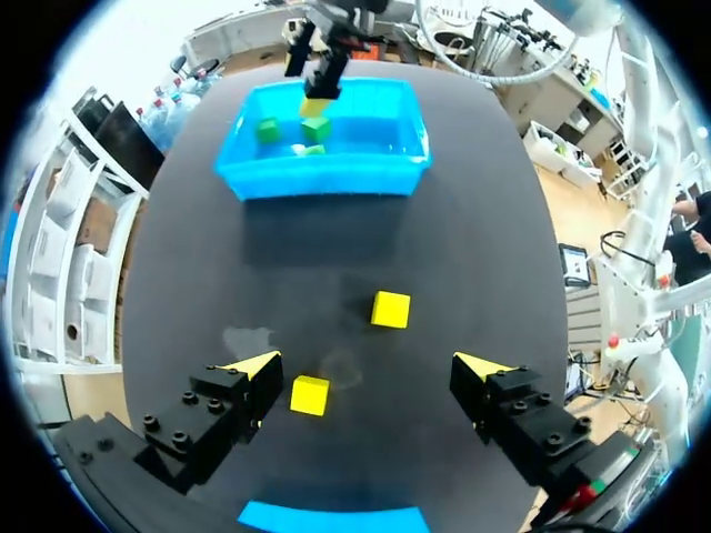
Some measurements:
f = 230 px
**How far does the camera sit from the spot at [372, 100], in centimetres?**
27 centimetres.

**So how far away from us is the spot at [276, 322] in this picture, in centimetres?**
Maybe 23 centimetres.

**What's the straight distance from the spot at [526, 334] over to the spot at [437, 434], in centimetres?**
Somewhere around 17 centimetres.

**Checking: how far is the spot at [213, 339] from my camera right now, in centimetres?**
Somewhere near 22 centimetres.

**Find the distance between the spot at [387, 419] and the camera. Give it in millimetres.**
Approximately 211 millimetres.

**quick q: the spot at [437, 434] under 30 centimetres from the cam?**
Yep.

